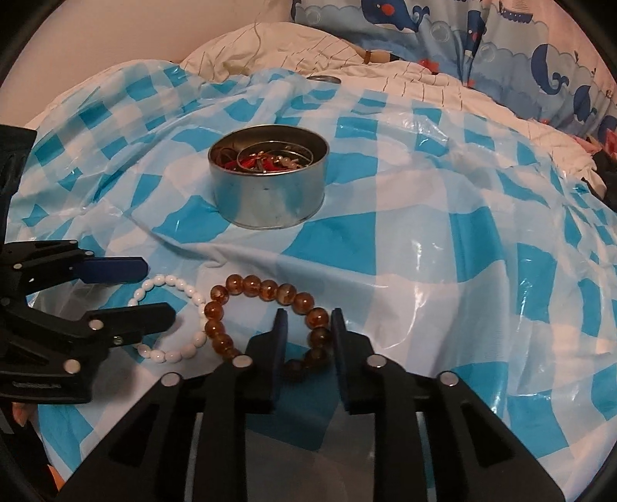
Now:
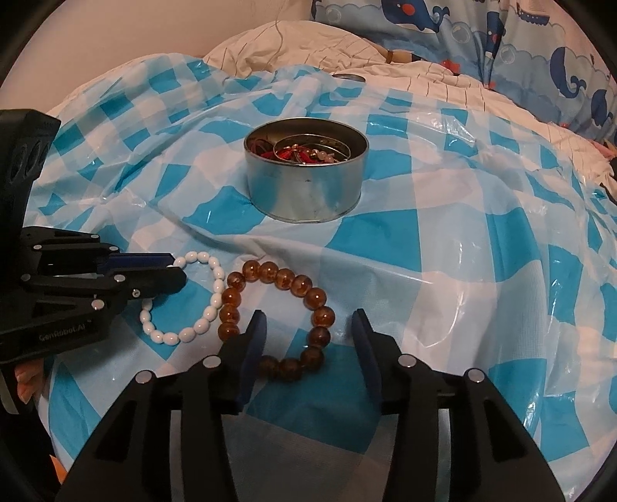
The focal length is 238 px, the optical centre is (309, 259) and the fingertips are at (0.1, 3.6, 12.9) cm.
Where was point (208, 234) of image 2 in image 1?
[175, 243]
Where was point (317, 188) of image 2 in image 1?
[276, 196]
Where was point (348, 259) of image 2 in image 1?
[303, 265]
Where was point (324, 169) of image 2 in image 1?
[282, 177]
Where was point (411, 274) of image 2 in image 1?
[365, 278]
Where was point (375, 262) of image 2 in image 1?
[329, 267]
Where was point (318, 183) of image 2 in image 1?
[277, 190]
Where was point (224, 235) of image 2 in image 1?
[189, 244]
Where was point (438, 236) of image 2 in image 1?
[395, 239]
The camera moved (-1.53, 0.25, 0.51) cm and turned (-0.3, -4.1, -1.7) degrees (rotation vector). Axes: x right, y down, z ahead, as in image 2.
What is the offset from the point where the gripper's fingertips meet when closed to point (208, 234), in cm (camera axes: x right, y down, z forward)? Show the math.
Match in image 1: (175, 243)
Lens distortion: too large to triangulate
Estimated depth ~ 15.5 cm
Right of the camera ~ -7.1 cm
Down from the camera ~ -1.7 cm
Offset = (right, down, depth) - fingertips = (-7.1, -1.7, 15.5) - (0.1, 3.6, 12.9) = (-7.2, -5.3, 2.6) cm
Between the fingers? no
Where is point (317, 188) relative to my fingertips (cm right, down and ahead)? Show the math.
Match in image 1: (276, 196)
Lens distortion: small
With the camera's turn undone = (276, 196) rotated by (0.3, 4.1, 1.7) degrees = (295, 194)
Shift in x = 295 - 317 = -22 px
Pixels from centre = 295 - 309 = -14 px
Depth = (focal length * move right - pixels from centre * move ahead) / shift = (238 * (-1.53) - (-14) * 0.51) / (-22) = (-364.14 - (-7.14)) / (-22) = -357 / (-22) = 16.2 cm
Right of the camera ~ 0.5 cm
Down from the camera ~ -5.0 cm
Offset = (right, down, depth) - fingertips = (0.5, -5.0, 16.2) - (0.1, 3.6, 12.9) = (0.4, -8.6, 3.3) cm
Between the fingers? no
